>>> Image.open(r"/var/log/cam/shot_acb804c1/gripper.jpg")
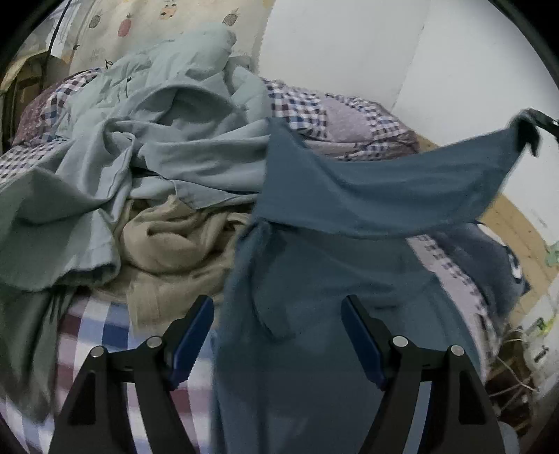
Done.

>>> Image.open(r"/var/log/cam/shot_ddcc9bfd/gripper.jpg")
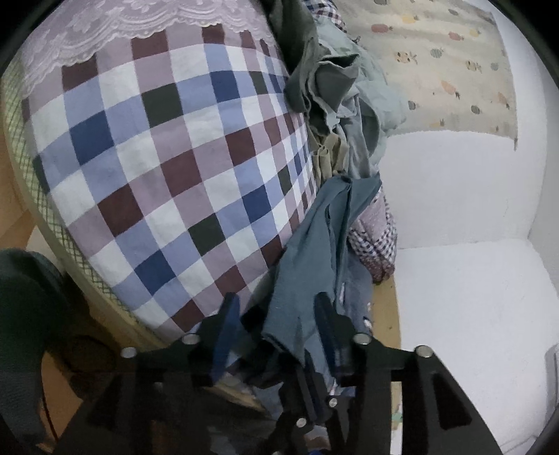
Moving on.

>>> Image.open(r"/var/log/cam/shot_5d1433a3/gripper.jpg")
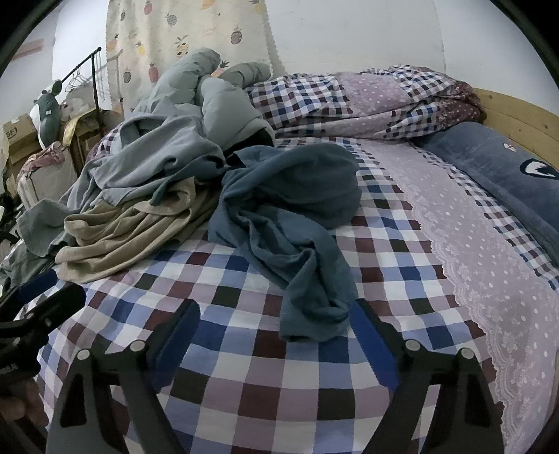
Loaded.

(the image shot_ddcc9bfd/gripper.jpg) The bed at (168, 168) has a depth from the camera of 0.118 meters.
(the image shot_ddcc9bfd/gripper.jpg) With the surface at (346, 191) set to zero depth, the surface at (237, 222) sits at -0.261 meters.
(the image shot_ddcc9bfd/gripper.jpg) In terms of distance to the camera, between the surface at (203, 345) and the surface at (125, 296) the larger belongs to the surface at (125, 296).
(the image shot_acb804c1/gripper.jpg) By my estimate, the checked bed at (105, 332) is 0.125 meters from the camera.
